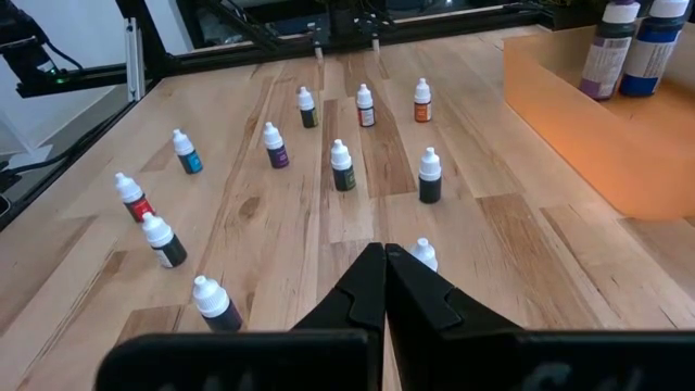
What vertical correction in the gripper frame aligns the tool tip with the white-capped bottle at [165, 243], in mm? down: 70 mm
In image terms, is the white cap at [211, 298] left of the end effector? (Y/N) Y
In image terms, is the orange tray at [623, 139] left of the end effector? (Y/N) N
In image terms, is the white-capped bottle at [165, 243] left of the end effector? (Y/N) Y
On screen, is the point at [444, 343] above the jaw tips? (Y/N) N
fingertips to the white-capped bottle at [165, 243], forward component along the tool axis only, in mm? 138 mm
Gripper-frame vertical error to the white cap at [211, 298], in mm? down: 69 mm
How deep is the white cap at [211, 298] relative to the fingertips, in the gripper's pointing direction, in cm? 7.3 cm
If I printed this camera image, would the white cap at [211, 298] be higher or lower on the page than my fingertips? lower
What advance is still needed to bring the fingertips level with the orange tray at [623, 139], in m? 0.141 m
